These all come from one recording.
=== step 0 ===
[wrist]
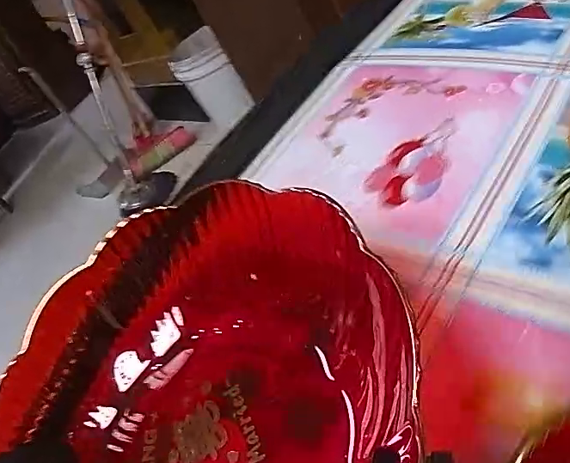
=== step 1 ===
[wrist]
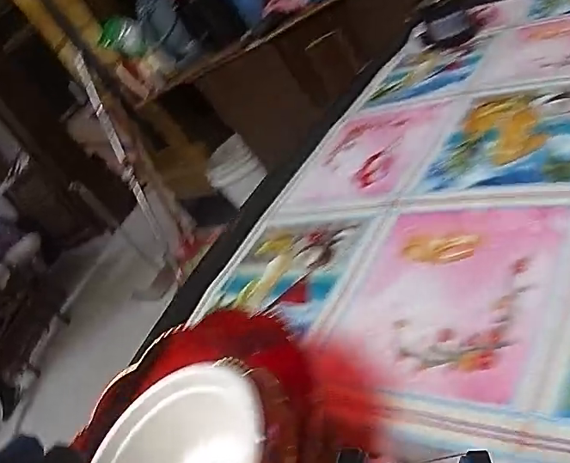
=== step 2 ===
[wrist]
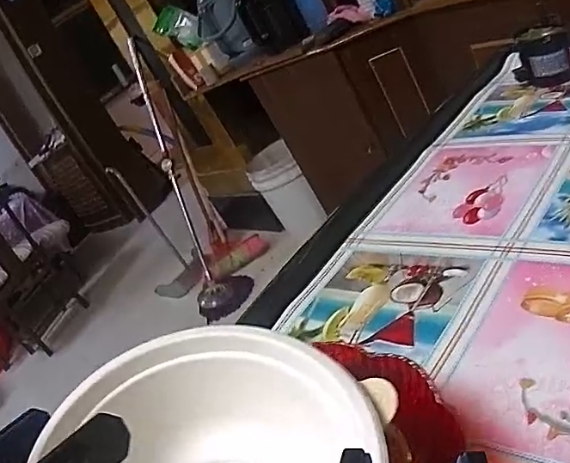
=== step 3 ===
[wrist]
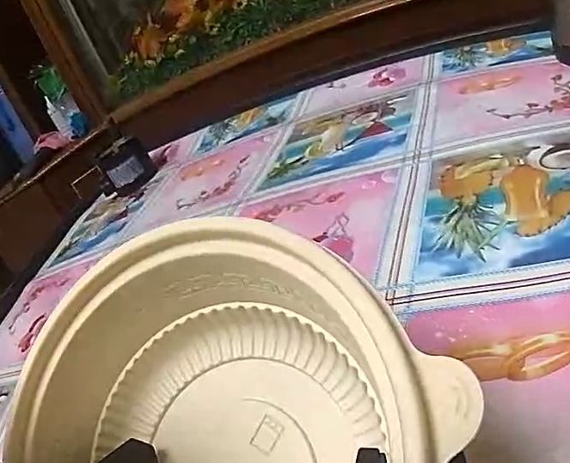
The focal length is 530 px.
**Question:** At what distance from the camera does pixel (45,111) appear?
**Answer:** 155.4 centimetres.

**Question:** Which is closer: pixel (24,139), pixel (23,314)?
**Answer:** Pixel (23,314).

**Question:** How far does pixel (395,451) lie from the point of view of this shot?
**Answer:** 10.1 centimetres.

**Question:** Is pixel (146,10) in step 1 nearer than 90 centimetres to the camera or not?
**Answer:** No.

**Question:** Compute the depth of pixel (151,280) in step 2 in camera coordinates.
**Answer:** 275.5 centimetres.

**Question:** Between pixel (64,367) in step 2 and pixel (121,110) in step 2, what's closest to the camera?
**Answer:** Pixel (64,367) in step 2.

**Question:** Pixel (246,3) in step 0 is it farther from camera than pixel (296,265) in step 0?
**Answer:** Yes.

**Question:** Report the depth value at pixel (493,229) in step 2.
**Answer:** 35.0 centimetres.

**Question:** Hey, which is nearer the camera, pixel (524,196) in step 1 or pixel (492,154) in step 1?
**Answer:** Pixel (524,196) in step 1.

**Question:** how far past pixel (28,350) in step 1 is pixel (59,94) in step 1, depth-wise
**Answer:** 143.8 centimetres.

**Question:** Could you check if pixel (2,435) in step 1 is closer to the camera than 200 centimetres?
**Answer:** No.

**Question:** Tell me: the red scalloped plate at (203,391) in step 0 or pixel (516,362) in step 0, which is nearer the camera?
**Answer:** Pixel (516,362) in step 0.

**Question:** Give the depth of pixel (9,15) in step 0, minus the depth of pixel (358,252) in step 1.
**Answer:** 263.0 centimetres.

